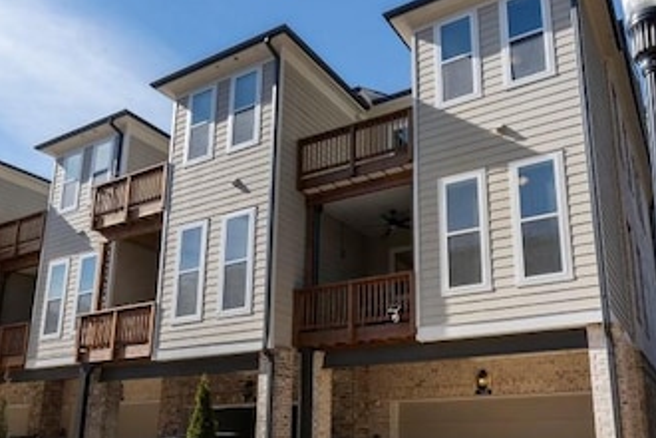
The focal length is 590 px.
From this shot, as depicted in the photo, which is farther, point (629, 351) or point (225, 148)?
point (225, 148)

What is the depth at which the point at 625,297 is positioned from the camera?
10.8 meters

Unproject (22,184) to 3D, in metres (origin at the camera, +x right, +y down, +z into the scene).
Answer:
(-10.96, -1.11, 22.76)

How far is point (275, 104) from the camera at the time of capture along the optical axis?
14272 millimetres

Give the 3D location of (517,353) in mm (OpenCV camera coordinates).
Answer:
(3314, 2339, 9819)

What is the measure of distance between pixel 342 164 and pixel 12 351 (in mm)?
12082

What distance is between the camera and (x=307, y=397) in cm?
1217

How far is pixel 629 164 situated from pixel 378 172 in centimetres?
702

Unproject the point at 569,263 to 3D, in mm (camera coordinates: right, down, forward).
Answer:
(4089, 762, 9637)

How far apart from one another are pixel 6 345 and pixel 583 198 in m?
17.1

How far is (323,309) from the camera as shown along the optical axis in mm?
12467

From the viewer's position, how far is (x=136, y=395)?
60.8 ft

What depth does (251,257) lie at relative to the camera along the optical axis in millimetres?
13139

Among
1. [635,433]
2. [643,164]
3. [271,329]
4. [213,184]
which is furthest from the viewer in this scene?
[643,164]

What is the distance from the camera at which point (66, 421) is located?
20254 millimetres

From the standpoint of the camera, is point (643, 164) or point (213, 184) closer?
point (213, 184)

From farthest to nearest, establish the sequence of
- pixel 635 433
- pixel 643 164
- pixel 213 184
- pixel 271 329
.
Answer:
pixel 643 164, pixel 213 184, pixel 271 329, pixel 635 433

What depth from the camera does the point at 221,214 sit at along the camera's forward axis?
14142 millimetres

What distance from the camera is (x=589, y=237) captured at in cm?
960

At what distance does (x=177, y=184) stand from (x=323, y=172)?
13.2ft

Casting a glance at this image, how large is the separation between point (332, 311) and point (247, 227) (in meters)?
2.83

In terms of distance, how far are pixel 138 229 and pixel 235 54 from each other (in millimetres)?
5215

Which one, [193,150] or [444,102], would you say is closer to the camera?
[444,102]
